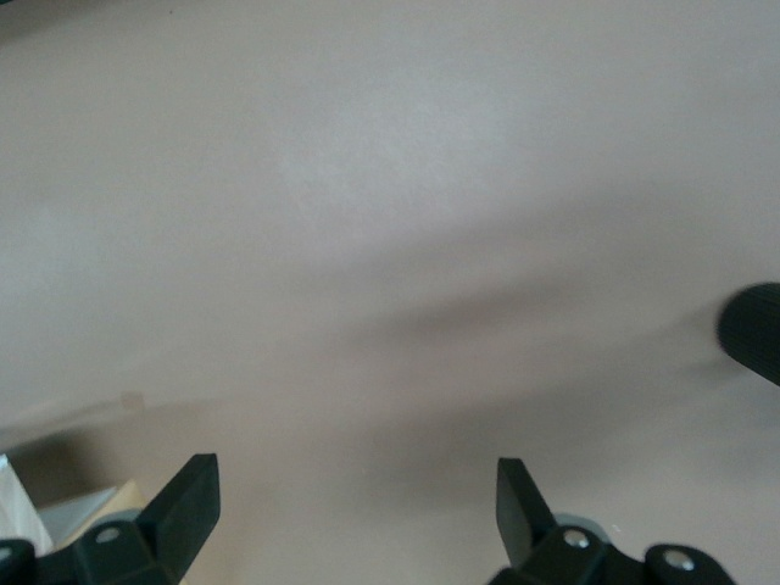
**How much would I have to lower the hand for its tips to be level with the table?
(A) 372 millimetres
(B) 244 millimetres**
A

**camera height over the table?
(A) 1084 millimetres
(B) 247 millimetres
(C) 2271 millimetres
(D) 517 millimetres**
D

